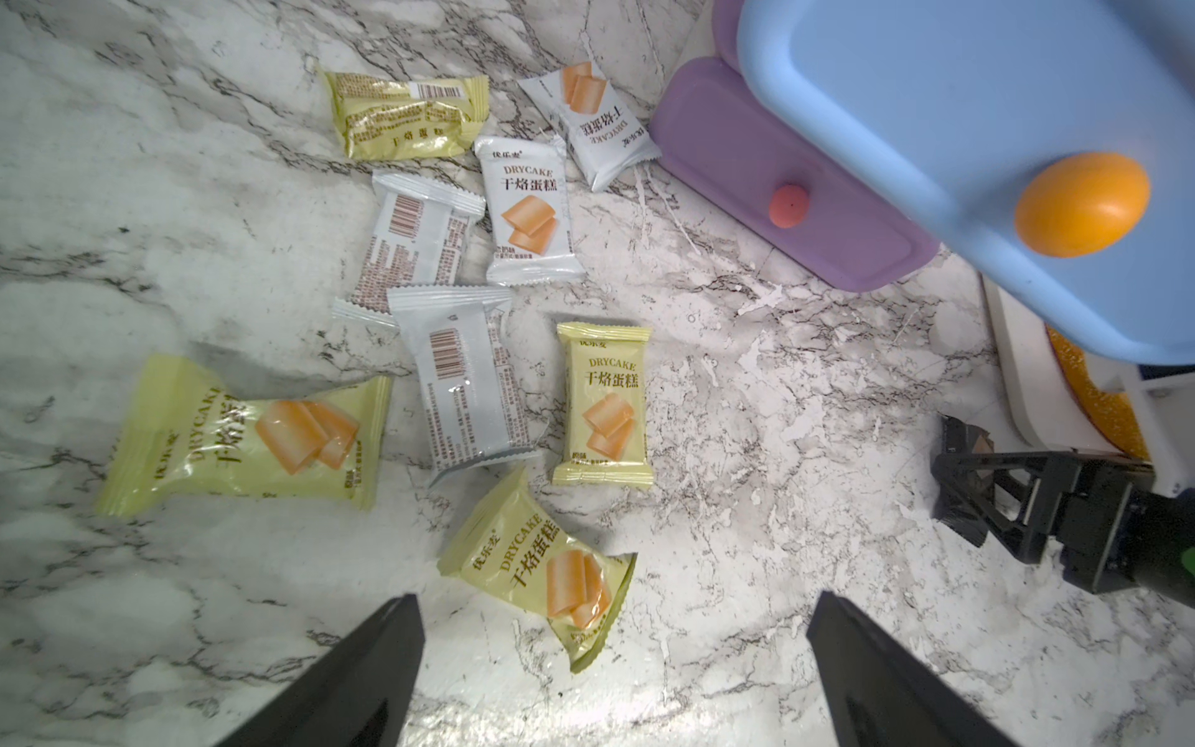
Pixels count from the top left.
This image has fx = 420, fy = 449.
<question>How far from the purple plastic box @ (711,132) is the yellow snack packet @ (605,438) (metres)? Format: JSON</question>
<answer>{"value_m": 0.182}</answer>
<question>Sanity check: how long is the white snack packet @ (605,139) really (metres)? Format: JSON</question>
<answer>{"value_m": 0.070}</answer>
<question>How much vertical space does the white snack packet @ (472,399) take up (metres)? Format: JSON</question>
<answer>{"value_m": 0.026}</answer>
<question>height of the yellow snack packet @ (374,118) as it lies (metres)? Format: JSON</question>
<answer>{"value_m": 0.026}</answer>
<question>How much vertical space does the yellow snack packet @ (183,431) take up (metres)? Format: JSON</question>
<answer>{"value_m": 0.030}</answer>
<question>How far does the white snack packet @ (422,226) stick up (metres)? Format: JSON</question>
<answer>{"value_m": 0.016}</answer>
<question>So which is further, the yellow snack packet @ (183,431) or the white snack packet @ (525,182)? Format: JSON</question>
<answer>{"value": "white snack packet"}</answer>
